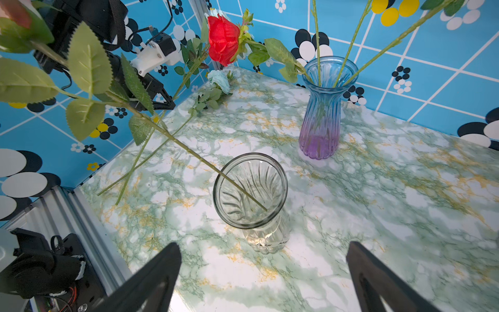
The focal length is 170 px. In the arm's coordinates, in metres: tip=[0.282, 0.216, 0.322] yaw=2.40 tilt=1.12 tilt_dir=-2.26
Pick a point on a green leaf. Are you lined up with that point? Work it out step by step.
Green leaf: at (89, 65)
Where the gripper would land, going straight down: (276, 284)
Error right in the image: about -0.138 m
Error up in the image: about 0.121 m
Image right, in the arm's axes = (cos(yaw), sin(yaw)) = (cos(2.40), sin(2.40)) = (-0.737, 0.675)
Image up, in the arm's axes = (-sin(yaw), cos(yaw)) = (-0.675, -0.737)
Move = error right * image right + error up * image up = -0.138 * (-0.737, 0.675) + 0.121 * (-0.675, -0.737) = (0.020, -0.182) m
Goal = tip + move = (0.282, 0.216) + (0.020, -0.182) = (0.302, 0.034) m
Length of the move = sqrt(0.020^2 + (-0.182)^2) = 0.183 m
Lined up (within 0.02 m)? 0.183 >= 0.02, so no
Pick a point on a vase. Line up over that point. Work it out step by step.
Vase: at (319, 133)
Where the gripper would land, going straight down: (276, 284)
Error right in the image: about 0.117 m
Error up in the image: about 0.262 m
Image right, in the arm's axes = (cos(yaw), sin(yaw)) = (cos(2.40), sin(2.40)) = (-0.737, 0.675)
Image up, in the arm's axes = (-sin(yaw), cos(yaw)) = (-0.675, -0.737)
Move = error right * image right + error up * image up = 0.117 * (-0.737, 0.675) + 0.262 * (-0.675, -0.737) = (-0.263, -0.114) m
Goal = tip + move = (0.282, 0.216) + (-0.263, -0.114) = (0.019, 0.102) m
Length of the move = sqrt((-0.263)^2 + (-0.114)^2) = 0.287 m
Lined up before the move (within 0.02 m)? 0.287 >= 0.02, so no
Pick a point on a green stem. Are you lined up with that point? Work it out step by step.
Green stem: at (366, 12)
Where the gripper would land, going straight down: (276, 284)
Error right in the image: about 0.171 m
Error up in the image: about 0.325 m
Image right, in the arm's axes = (cos(yaw), sin(yaw)) = (cos(2.40), sin(2.40)) = (-0.737, 0.675)
Image up, in the arm's axes = (-sin(yaw), cos(yaw)) = (-0.675, -0.737)
Move = error right * image right + error up * image up = 0.171 * (-0.737, 0.675) + 0.325 * (-0.675, -0.737) = (-0.345, -0.124) m
Goal = tip + move = (0.282, 0.216) + (-0.345, -0.124) = (-0.063, 0.092) m
Length of the move = sqrt((-0.345)^2 + (-0.124)^2) = 0.367 m
Lined up (within 0.02 m)? 0.367 >= 0.02, so no
